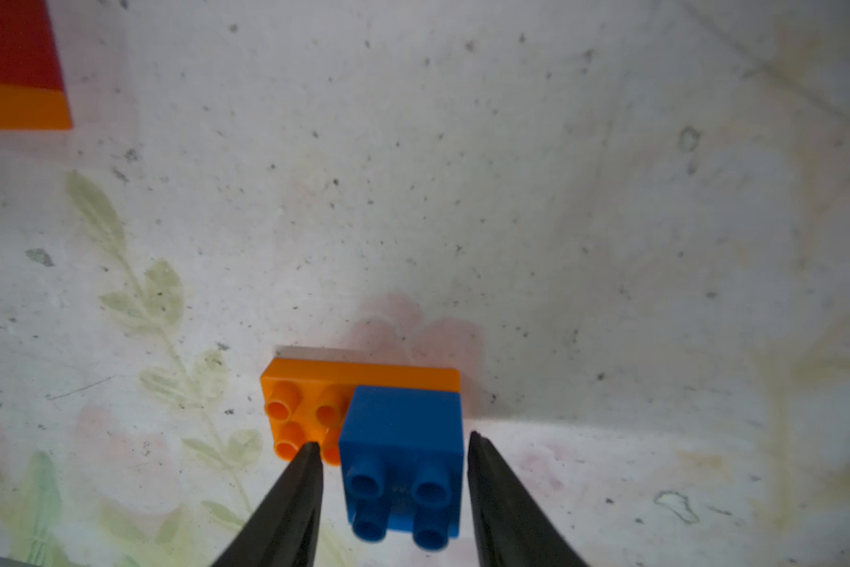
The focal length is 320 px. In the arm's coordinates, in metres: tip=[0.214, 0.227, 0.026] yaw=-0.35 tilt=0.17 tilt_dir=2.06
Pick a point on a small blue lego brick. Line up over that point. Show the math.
Small blue lego brick: at (401, 435)
Going straight down, the gripper lands at: (394, 458)
Gap right in the image ≈ 0.003 m
Gap up in the image ≈ 0.015 m
Image right, in the arm's axes = (cos(yaw), sin(yaw)) = (cos(-0.35), sin(-0.35)) = (0.939, -0.343)
Image up, in the arm's axes = (-sin(yaw), cos(yaw)) = (0.343, 0.939)
Move = gap right * image right + gap up * image up = 0.003 * (0.939, -0.343) + 0.015 * (0.343, 0.939) = (0.008, 0.013) m
Goal = tip + move = (0.214, 0.227) + (0.008, 0.013) = (0.222, 0.240) m
Length of the move = sqrt(0.008^2 + 0.013^2) = 0.015 m
Lined up already (within 0.02 m)? 0.015 < 0.02, so yes
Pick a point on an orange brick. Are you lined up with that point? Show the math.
Orange brick: at (307, 388)
Going straight down, the gripper lands at: (394, 458)
Gap right in the image ≈ -0.029 m
Gap up in the image ≈ 0.015 m
Image right, in the arm's axes = (cos(yaw), sin(yaw)) = (cos(-0.35), sin(-0.35)) = (0.939, -0.343)
Image up, in the arm's axes = (-sin(yaw), cos(yaw)) = (0.343, 0.939)
Move = gap right * image right + gap up * image up = -0.029 * (0.939, -0.343) + 0.015 * (0.343, 0.939) = (-0.022, 0.024) m
Goal = tip + move = (0.214, 0.227) + (-0.022, 0.024) = (0.192, 0.251) m
Length of the move = sqrt((-0.022)^2 + 0.024^2) = 0.033 m
Lined up (within 0.02 m)? 0.033 >= 0.02, so no
